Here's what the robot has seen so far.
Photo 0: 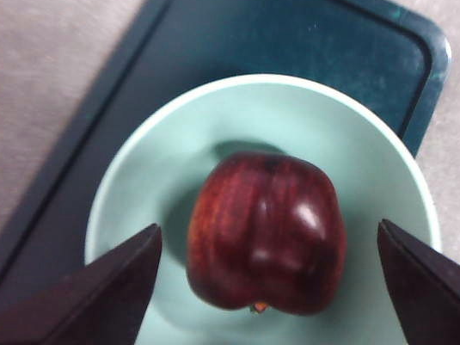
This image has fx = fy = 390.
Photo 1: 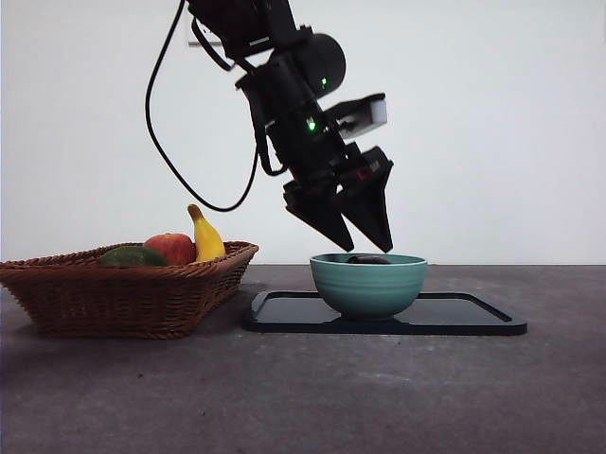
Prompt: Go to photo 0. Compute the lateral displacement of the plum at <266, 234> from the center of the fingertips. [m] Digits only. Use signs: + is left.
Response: +0.003

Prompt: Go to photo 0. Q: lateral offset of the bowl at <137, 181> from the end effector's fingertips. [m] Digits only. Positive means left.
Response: +0.055

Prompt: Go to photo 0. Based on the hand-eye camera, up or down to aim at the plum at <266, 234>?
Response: down

